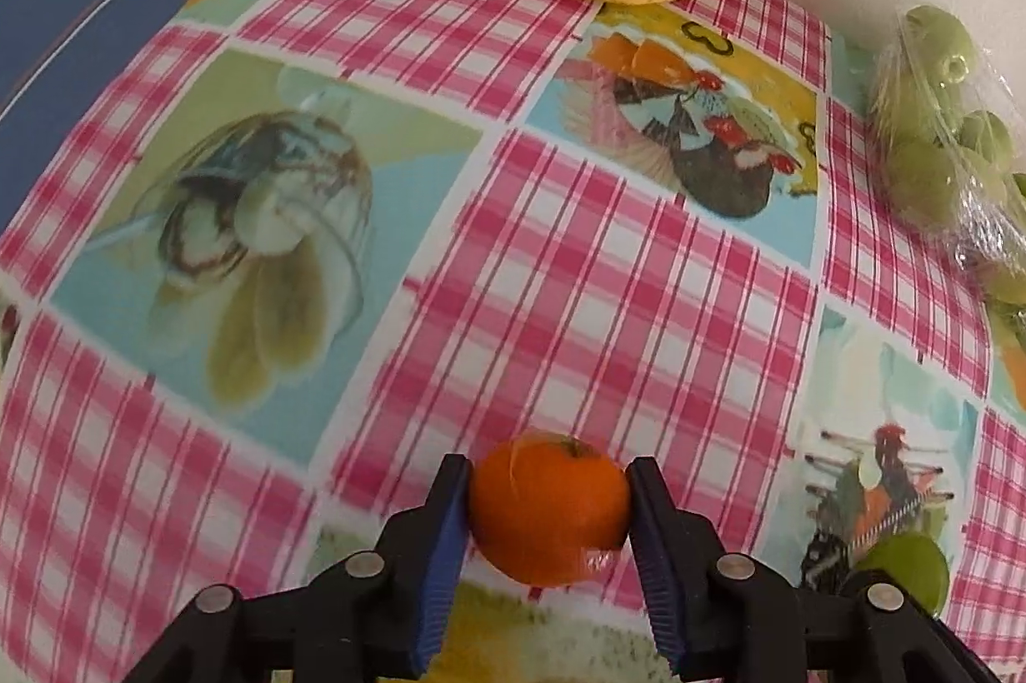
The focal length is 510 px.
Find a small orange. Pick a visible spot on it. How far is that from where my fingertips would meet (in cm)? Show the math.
Where the fingertips would meet: at (542, 467), depth ≈ 13.1 cm
Small orange: at (550, 505), depth ≈ 9.8 cm
Ahead = object depth - fingertip depth = 9.8 - 13.1 = -3.3 cm
Right of the fingertips ≈ 0.2 cm
Down from the fingertips ≈ -0.1 cm
Total distance = sqrt(ahead^2 + right^2 + down^2) = sqrt((-3.3)^2 + 0.2^2 + (-0.1)^2) = 3.3 cm
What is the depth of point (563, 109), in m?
0.166
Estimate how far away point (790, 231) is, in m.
0.173
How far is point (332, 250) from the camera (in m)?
0.138
